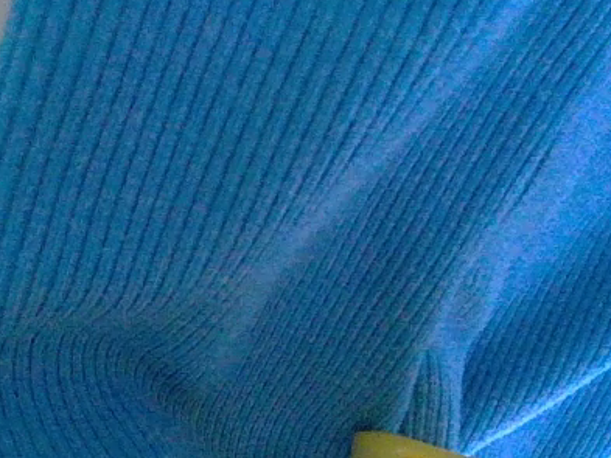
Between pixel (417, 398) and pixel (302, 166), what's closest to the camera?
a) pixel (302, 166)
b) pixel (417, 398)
a) pixel (302, 166)
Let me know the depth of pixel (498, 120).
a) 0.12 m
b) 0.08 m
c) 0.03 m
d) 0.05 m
b) 0.08 m
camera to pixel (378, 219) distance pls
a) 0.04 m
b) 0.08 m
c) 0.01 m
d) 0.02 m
b) 0.08 m
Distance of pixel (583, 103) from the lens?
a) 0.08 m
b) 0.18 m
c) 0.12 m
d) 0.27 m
a) 0.08 m
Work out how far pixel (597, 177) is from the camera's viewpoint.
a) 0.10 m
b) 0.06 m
a) 0.10 m
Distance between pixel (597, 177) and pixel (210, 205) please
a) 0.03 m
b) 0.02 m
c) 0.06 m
c) 0.06 m
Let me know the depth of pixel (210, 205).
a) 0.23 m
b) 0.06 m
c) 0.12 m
b) 0.06 m
